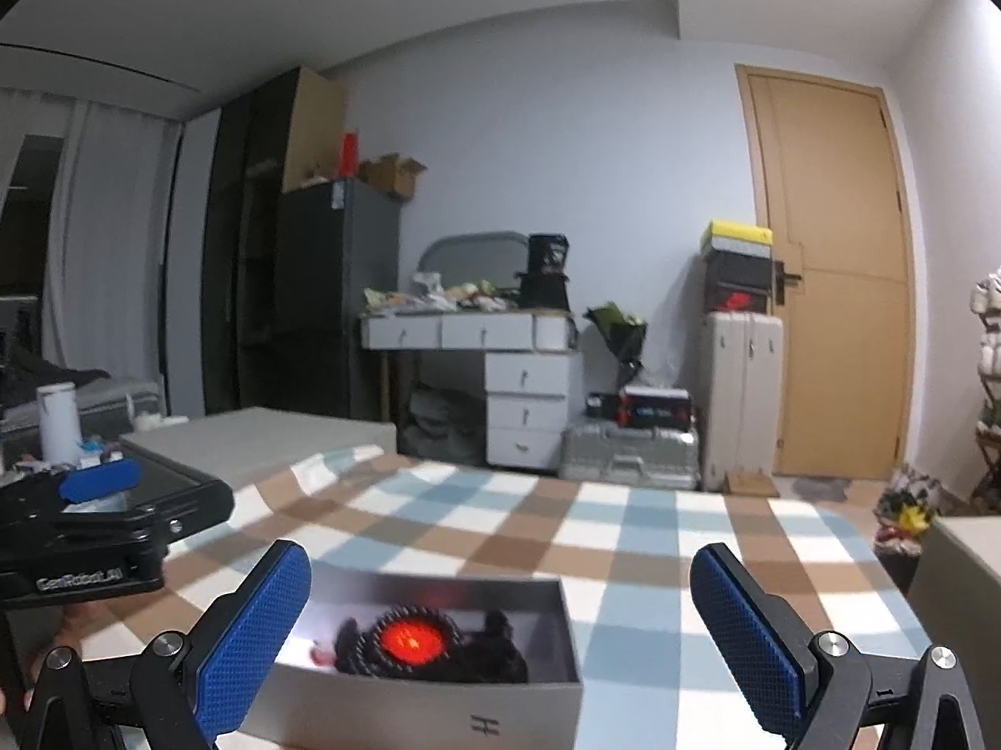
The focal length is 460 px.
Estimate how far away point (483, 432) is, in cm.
209.3
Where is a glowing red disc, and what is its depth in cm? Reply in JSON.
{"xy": [410, 641], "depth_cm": 22.3}
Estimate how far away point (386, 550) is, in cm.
41.6
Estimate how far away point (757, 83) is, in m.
1.619
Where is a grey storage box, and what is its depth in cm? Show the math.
Location: (600, 451)
Endpoints: (562, 448), (698, 461)
Size in the image = sqrt((698 - 562)**2 + (461 - 448)**2) = 137 px
Real size ~ 46.1 cm
Distance = focal length * real size / size in the image = 460 * 46.1 / 137 = 154.8 cm
